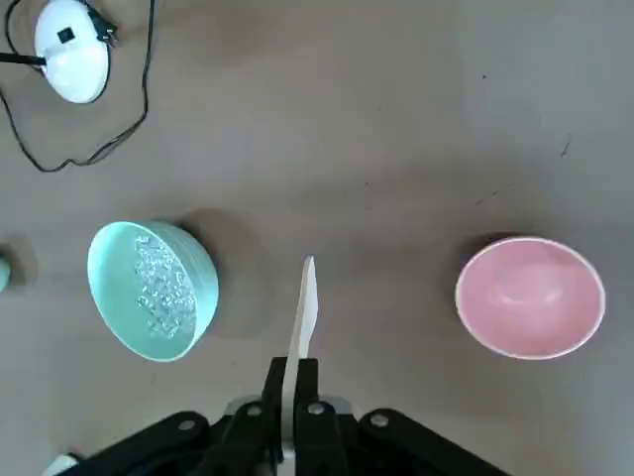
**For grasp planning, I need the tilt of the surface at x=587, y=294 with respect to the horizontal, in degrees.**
~62 degrees

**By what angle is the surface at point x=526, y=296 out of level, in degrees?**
~8 degrees

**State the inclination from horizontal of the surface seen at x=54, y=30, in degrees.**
~15 degrees

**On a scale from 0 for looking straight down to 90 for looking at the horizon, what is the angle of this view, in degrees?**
~30 degrees

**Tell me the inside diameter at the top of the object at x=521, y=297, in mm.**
~110 mm

